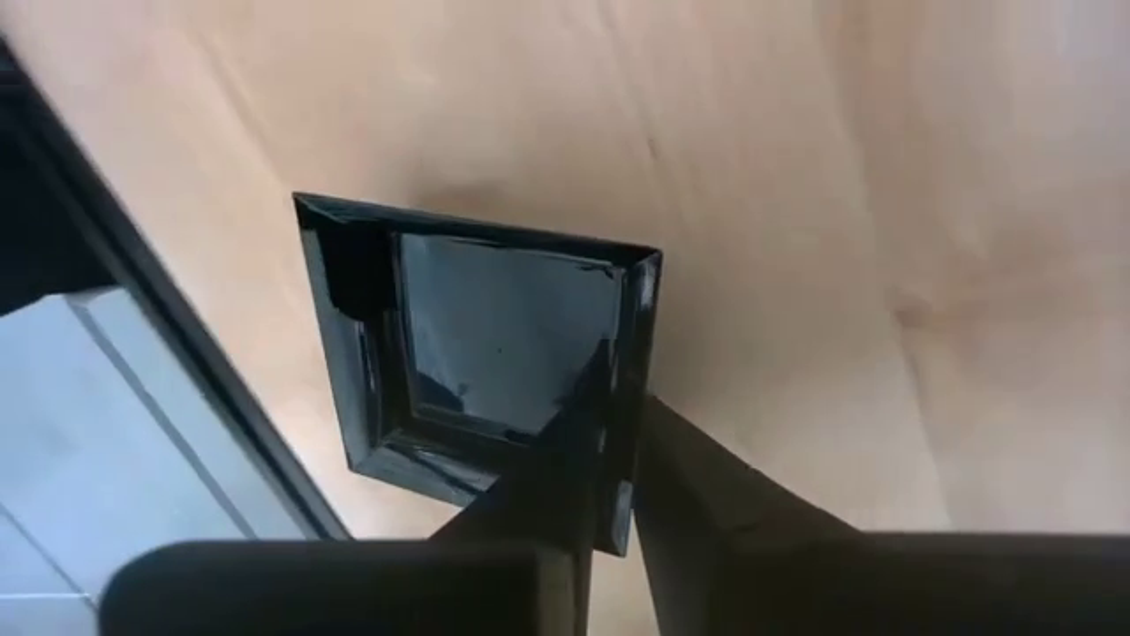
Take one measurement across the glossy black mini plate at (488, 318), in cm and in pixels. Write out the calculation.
Actual size: about 5.2 cm
Edge pixels: (327, 352), (641, 402)
Size in pixels = sqrt((641 - 327)^2 + (402 - 352)^2) = 318 px
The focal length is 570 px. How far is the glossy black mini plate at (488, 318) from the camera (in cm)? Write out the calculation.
Distance = focal length * actual size / size in pixels = 570 * 5.2 / 318 = 9.3 cm
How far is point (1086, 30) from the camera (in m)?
0.062
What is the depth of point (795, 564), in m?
0.049
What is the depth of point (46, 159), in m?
0.136
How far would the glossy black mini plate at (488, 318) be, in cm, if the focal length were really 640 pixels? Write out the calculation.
Distance = focal length * actual size / size in pixels = 640 * 5.2 / 318 = 10.5 cm
